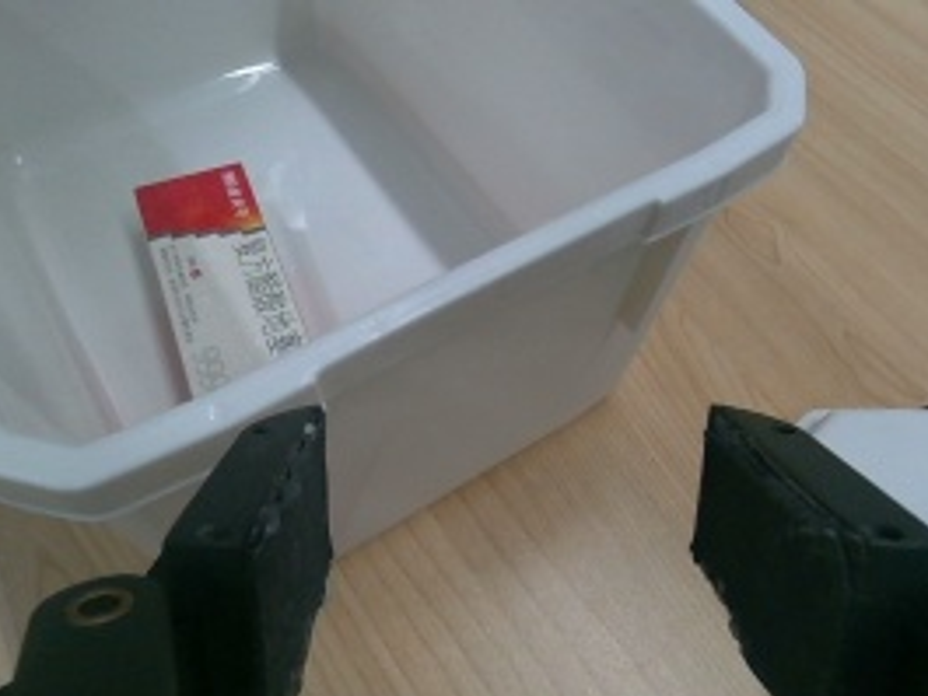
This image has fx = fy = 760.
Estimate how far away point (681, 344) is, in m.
0.283
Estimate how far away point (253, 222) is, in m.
0.267
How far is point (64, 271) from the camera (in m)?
0.285
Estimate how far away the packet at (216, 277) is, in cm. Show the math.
Physical size ≈ 4.1 cm
Endpoints: (161, 293), (279, 259)
Apparent size = sqrt((279 - 161)^2 + (293 - 259)^2) = 123 px
Distance = focal length * physical size / apparent size = 760 * 4.1 / 123 = 25.3 cm
